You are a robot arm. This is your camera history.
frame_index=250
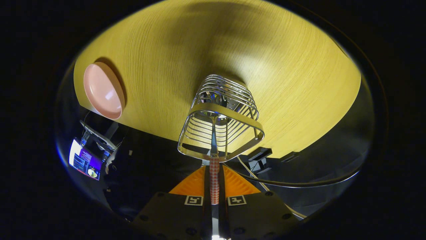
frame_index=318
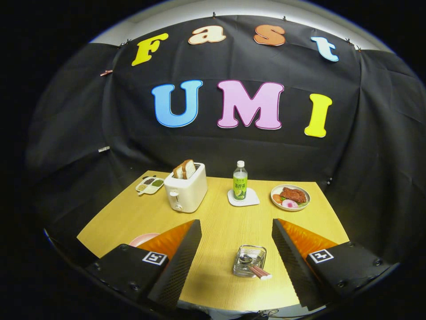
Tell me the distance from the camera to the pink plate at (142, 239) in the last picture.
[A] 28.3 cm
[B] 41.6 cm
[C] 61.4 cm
[B] 41.6 cm
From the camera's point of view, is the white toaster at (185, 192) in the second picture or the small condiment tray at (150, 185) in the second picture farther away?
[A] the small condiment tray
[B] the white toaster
[A] the small condiment tray
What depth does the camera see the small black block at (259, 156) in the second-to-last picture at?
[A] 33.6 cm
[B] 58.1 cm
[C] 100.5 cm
[A] 33.6 cm
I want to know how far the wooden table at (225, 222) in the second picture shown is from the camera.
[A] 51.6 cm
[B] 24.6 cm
[A] 51.6 cm
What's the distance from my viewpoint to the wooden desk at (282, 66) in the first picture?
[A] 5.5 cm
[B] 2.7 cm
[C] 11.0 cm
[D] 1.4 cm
[C] 11.0 cm
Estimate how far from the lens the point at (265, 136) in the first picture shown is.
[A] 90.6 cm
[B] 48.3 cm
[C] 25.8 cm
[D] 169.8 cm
[C] 25.8 cm
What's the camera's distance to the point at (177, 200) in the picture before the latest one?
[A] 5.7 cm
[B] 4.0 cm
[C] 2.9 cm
[A] 5.7 cm
